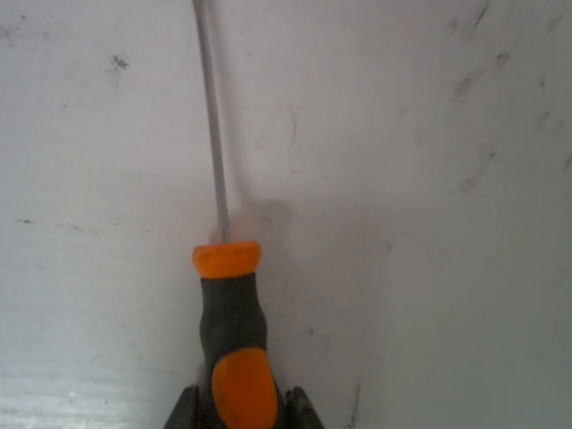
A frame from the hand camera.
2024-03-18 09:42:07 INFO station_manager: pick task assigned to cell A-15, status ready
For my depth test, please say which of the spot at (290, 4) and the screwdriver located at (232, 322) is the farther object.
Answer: the spot at (290, 4)
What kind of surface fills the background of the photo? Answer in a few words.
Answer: A scuffed, whitish-grey flat surface
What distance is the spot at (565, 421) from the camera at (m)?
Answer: 0.119 meters
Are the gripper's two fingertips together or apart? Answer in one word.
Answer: Apart
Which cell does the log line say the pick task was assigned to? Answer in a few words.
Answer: Cell A-15
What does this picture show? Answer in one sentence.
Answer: A screwdriver with an orange and black handle lies on a scuffed whitish surface, with dark gripper fingertips at the bottom edge.
